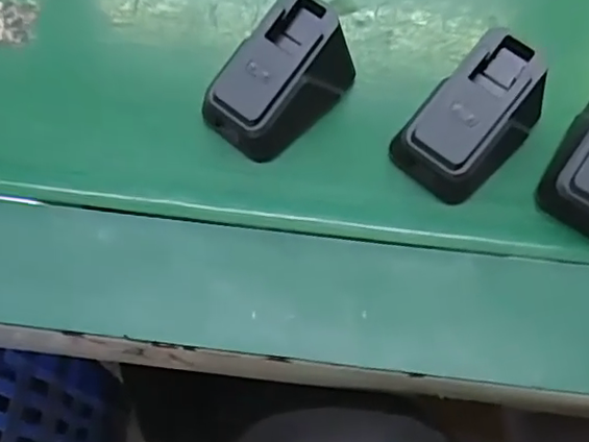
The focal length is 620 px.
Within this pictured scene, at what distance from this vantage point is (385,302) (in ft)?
0.799

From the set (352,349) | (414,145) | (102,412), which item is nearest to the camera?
(352,349)

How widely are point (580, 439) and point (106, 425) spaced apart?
467 millimetres

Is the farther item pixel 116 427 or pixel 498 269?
pixel 116 427

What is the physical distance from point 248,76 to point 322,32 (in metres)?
0.036

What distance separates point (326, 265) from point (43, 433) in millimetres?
300

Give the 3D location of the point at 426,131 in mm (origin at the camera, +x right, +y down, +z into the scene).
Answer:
(55, -37, 260)

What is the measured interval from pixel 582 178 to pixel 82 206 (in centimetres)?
21.5

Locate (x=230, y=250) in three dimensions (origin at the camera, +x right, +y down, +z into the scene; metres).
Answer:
(-0.026, 0.012, 0.251)

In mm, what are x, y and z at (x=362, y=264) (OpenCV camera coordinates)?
(27, 17, 248)

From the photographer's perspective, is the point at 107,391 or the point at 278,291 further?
the point at 107,391

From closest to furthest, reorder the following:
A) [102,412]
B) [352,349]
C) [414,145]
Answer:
[352,349]
[414,145]
[102,412]

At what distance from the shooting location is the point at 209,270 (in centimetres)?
24.7

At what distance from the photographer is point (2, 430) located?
37.8 centimetres

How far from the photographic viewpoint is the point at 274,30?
0.270 m

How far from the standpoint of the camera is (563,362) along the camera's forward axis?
0.802 feet

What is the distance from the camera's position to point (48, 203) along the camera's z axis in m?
0.284

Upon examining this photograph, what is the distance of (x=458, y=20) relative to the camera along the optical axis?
31.6cm

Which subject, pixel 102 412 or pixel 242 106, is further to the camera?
pixel 102 412

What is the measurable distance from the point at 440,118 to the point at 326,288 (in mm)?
86

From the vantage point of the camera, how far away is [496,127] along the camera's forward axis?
0.838 feet
